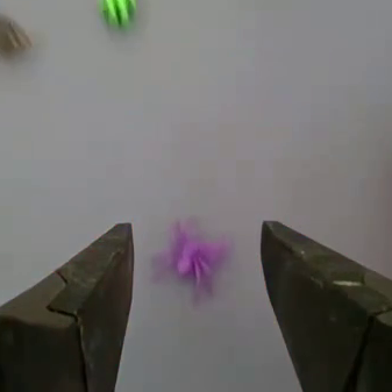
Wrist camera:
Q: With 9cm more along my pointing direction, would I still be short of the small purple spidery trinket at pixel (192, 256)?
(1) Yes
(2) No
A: (2) No
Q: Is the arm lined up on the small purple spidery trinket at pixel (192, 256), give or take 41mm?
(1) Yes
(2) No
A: (1) Yes
